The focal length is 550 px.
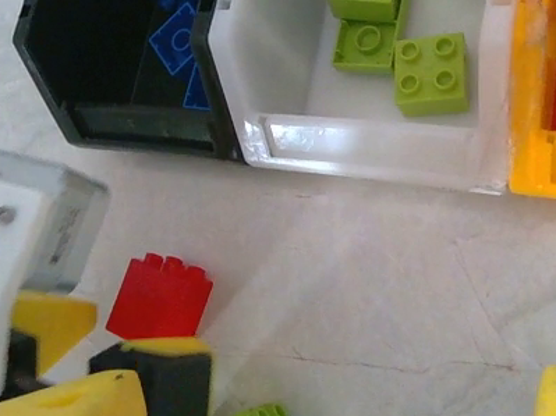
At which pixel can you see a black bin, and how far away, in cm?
(113, 120), 30.2 cm

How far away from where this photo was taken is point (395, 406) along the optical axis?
0.243 m

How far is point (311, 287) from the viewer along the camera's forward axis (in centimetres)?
27.2

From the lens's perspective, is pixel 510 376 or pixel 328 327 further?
pixel 328 327

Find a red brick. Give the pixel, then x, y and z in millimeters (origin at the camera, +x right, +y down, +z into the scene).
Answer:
(160,295), at (-56, 43, 274)

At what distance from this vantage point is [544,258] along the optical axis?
225 mm

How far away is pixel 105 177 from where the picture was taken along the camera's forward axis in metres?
0.349

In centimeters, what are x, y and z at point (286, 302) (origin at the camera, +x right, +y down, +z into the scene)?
(0.5, 4.7, 27.7)

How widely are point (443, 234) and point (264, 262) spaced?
9.4 centimetres

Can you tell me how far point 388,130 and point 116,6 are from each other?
0.210 meters

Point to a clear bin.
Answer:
(364,155)

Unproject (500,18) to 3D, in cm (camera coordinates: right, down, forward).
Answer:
(7.4, -6.3, 17.4)

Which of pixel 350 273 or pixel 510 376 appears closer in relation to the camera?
pixel 510 376

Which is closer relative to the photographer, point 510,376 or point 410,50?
point 510,376

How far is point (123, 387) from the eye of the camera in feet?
0.292

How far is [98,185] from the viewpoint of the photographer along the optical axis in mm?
209

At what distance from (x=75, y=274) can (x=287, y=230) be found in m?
0.108

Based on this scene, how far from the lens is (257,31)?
0.837ft

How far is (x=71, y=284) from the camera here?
0.702 ft

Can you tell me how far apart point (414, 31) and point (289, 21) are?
6.4 centimetres
